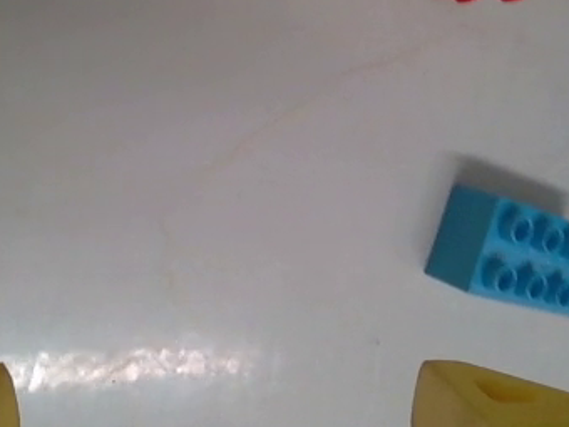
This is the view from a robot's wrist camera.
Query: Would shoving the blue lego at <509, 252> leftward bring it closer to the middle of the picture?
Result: Yes.
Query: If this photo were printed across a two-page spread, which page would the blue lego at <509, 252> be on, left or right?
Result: Right.
